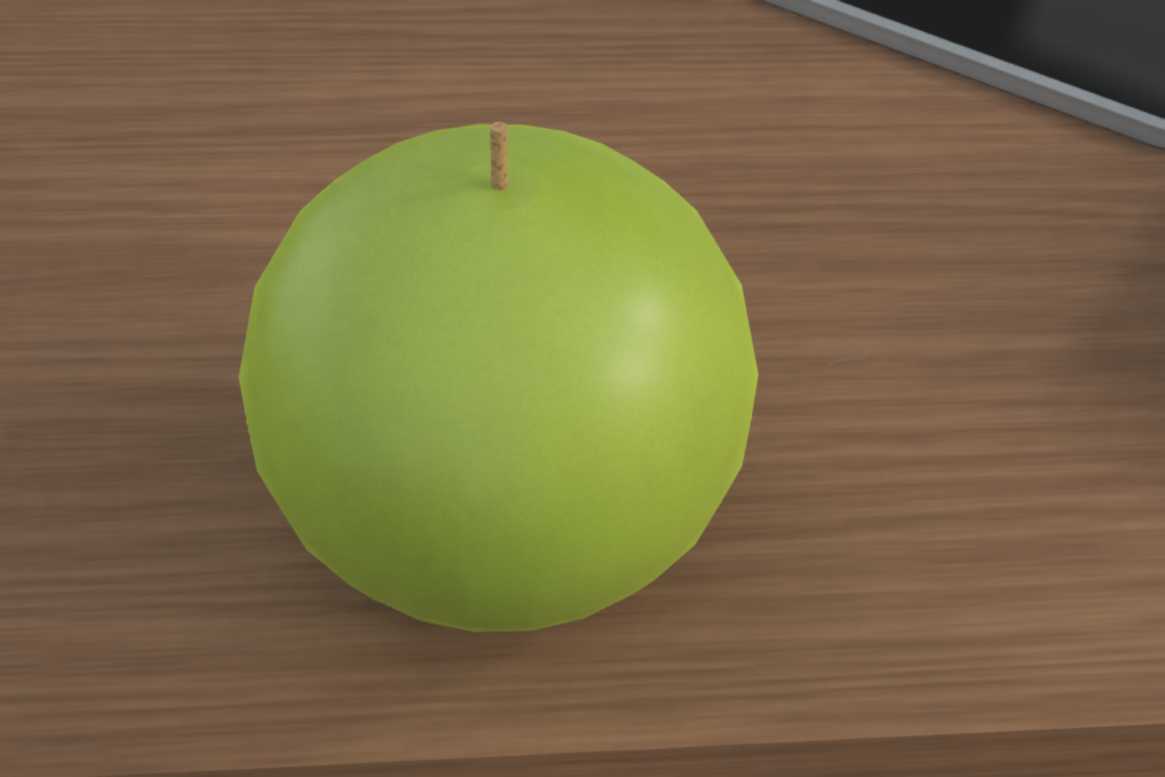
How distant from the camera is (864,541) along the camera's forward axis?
0.269 m

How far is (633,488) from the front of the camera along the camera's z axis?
210 mm

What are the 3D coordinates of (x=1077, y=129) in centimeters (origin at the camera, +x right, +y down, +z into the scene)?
(12.4, -6.5, 36.9)

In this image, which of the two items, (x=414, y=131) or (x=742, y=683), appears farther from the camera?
(x=414, y=131)

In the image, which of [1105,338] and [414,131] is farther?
[414,131]

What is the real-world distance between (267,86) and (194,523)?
14.5cm

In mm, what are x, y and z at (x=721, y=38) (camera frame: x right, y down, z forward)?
(37, -94, 395)

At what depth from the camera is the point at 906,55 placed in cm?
39.1

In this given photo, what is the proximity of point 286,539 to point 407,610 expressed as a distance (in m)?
0.048

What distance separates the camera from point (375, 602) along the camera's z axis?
0.839 feet

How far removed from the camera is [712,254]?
0.743 feet

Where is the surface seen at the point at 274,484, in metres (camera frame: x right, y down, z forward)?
(-0.047, 0.015, 0.224)

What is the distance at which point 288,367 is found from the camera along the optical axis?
0.213 m

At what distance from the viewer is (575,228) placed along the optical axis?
0.211 m

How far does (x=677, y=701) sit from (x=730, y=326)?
0.212ft

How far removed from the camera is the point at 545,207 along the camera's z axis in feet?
0.697

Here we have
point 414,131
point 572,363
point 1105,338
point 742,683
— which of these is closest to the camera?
point 572,363

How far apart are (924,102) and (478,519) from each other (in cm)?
21.8

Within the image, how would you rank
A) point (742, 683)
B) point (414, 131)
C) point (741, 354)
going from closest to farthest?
point (741, 354) < point (742, 683) < point (414, 131)

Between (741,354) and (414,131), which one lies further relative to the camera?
(414,131)

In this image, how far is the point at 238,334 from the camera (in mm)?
304

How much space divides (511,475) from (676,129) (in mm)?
180
